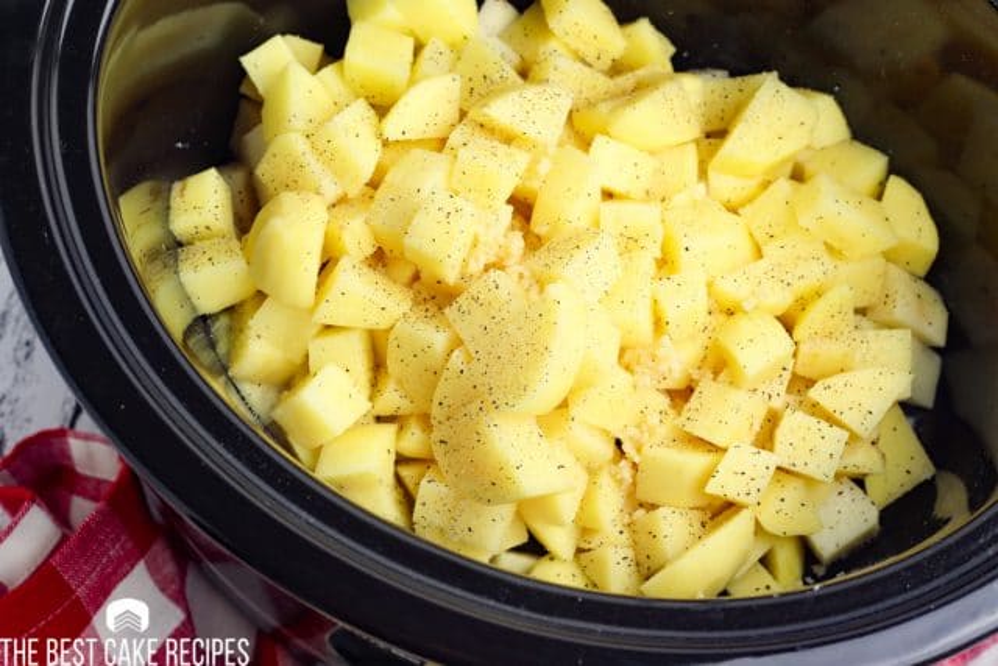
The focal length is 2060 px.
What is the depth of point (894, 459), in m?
0.604
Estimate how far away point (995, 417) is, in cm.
60.1
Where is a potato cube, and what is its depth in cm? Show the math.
Position in the image: (499, 456)
Edges: (434, 435), (573, 479)
Apparent size = sqrt((573 - 434)**2 + (479 - 435)**2) = 146 px
True size ~ 3.8 cm
Depth = focal length * true size / apparent size = 2060 * 3.8 / 146 = 53.6 cm
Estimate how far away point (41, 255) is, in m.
0.504
